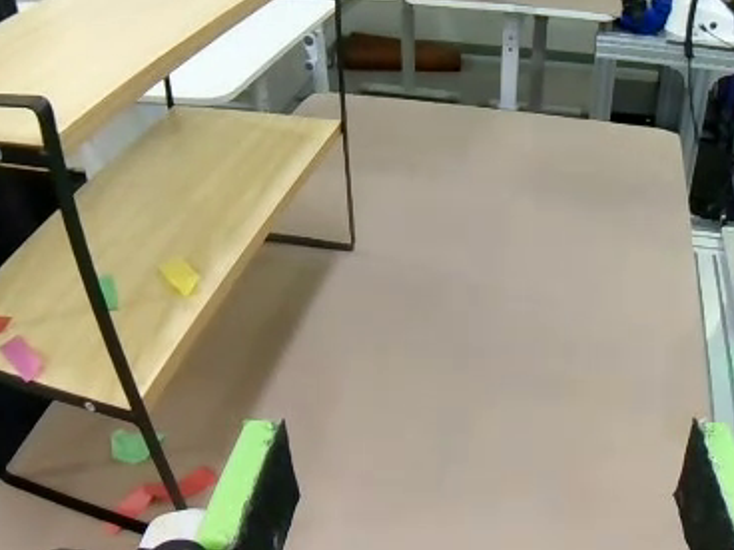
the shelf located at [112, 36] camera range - 0.4 metres.
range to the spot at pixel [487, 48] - 3.6 metres.
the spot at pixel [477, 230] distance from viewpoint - 0.8 metres.
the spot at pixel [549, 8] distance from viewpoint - 1.8 metres.
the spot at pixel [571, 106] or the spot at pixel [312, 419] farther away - The spot at pixel [571, 106].
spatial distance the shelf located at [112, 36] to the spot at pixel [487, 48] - 3.4 metres.
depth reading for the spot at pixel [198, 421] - 0.6 metres.
